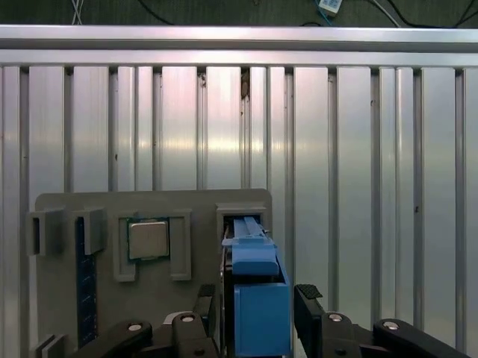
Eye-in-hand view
[request] Tell me the width of the chip at pixel column 149, row 239 in the real world. [centimeters] Roughly is fine.
[reply] Roughly 3 centimeters.
[request] Could you tell me how far apart the slatted metal table at pixel column 358, row 149 and the chip at pixel column 149, row 239 really are? [centimeters] Roughly is fine.
[reply] Roughly 20 centimeters.
